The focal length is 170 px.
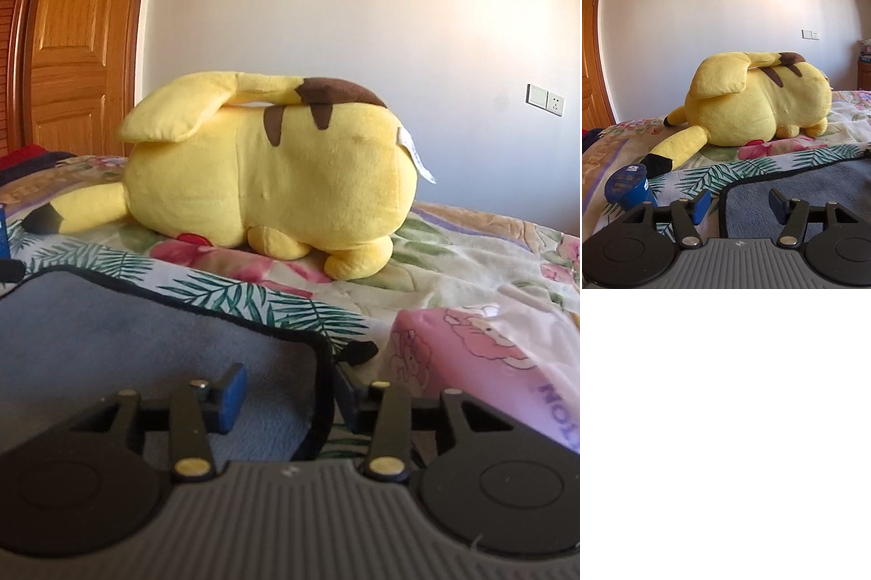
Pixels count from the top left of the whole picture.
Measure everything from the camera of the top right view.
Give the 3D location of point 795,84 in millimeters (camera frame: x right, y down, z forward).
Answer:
(157, -144, 345)

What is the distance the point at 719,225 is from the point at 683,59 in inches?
52.66

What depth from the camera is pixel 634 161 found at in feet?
1.208

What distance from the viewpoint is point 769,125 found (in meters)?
0.358

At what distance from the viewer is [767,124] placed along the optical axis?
356 millimetres

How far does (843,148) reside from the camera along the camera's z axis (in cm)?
28.0

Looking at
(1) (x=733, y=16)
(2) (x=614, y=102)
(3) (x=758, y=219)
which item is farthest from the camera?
(2) (x=614, y=102)

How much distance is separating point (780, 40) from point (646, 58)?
112.3 centimetres

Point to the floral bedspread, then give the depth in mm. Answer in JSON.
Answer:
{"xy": [861, 120], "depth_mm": 419}

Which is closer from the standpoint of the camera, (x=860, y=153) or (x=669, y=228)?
(x=669, y=228)

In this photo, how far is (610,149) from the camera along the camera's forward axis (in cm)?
41.0

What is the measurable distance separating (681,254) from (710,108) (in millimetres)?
302

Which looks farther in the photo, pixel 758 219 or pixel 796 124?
pixel 796 124

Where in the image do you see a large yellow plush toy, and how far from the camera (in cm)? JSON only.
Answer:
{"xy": [757, 100], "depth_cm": 34.0}

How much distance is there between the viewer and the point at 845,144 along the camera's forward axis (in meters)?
0.320

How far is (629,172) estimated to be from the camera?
197mm

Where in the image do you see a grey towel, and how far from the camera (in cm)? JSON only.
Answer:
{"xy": [806, 191], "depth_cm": 19.6}

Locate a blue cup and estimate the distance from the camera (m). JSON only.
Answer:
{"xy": [628, 186], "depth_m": 0.170}

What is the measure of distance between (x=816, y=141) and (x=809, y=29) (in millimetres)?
1312

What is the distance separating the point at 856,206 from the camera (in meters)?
0.149

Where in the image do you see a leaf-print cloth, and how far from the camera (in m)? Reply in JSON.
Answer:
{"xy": [730, 171], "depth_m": 0.272}

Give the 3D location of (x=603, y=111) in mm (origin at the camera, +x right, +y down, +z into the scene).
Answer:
(-1128, -316, 1186)
